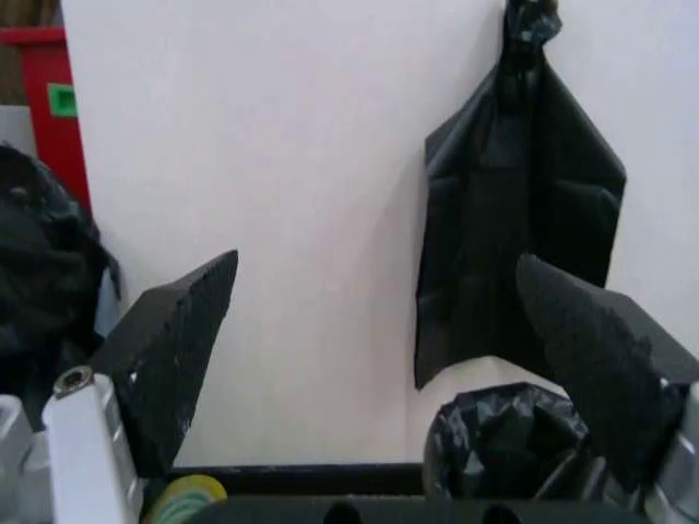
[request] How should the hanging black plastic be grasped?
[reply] Pinch it gently at the gathered top so the thin plastic doesn't tear.
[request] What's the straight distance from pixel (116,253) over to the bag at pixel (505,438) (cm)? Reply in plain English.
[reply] Measured point to point, pixel (116,253) and the bag at pixel (505,438) are 55.3 cm apart.
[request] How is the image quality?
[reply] Low resolution and slightly blurry
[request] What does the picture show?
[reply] A gripper's two dark fingers are open in front of a white surface, with black plastic bags around and a red container at the upper left.
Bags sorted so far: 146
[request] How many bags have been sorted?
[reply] 146 bags have been sorted so far.
